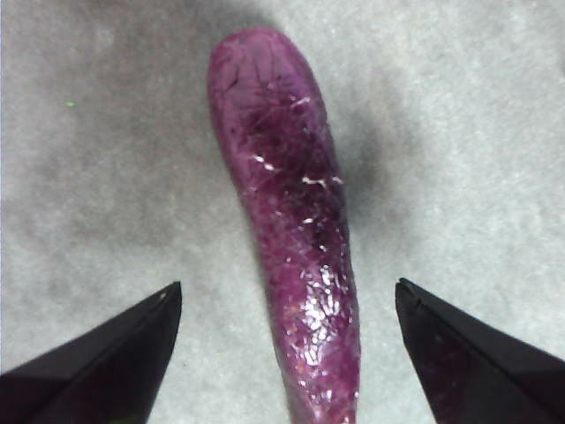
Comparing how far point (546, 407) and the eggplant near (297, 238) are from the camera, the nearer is point (546, 407).
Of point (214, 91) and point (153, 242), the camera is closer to point (214, 91).
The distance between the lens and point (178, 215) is 15.5 centimeters.
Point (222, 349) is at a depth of 16.0 centimeters.
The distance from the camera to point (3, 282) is 15.0 centimeters.
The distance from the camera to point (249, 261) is 15.9 centimeters.
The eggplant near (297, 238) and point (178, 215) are 5.6 centimeters apart.
